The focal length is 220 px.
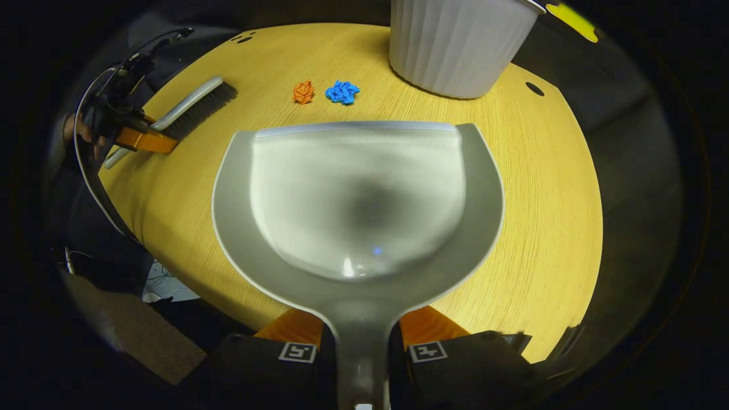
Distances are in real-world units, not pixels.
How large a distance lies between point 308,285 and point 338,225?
5.6 centimetres

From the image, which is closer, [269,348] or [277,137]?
[269,348]

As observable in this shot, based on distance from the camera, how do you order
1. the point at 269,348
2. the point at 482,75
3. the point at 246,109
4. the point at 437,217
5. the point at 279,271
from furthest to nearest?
the point at 246,109 > the point at 482,75 > the point at 437,217 > the point at 279,271 > the point at 269,348

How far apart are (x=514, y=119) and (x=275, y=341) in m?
0.419

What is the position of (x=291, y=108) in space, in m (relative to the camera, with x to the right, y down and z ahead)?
(-0.103, -0.155, 0.260)

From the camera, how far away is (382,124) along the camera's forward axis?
167 millimetres

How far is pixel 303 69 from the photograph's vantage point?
29.6 cm

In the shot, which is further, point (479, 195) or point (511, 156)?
point (511, 156)

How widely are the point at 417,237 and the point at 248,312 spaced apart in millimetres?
187

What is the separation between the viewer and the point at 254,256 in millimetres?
126

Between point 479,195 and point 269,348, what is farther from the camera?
point 479,195

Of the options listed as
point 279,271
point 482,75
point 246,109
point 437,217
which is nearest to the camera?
point 279,271

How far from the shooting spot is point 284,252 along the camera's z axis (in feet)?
0.498

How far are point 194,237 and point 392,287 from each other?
23.1 cm

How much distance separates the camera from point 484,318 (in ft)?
0.556

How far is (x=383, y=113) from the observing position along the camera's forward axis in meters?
0.259

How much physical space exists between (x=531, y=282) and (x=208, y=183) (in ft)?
1.379

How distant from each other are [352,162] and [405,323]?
13.8 cm

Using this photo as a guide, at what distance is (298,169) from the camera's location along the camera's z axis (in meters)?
0.169

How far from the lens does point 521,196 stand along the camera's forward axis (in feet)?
0.712

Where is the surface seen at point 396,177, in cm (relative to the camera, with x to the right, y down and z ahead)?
(2.6, -2.5, 16.8)

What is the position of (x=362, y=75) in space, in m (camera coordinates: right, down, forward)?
(-0.002, -0.242, 0.291)

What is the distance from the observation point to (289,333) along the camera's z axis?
0.279ft
